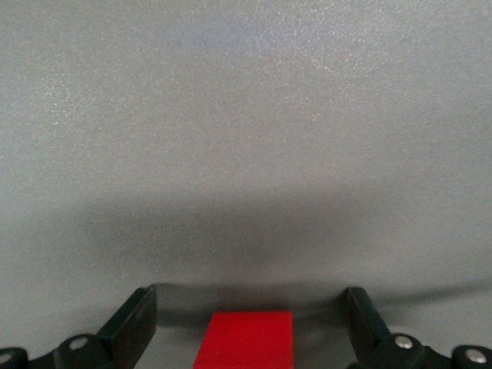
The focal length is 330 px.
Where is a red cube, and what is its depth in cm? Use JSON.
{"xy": [245, 350], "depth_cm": 11.9}
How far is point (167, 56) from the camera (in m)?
0.128
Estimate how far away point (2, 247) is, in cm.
14.5
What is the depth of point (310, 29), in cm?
12.4
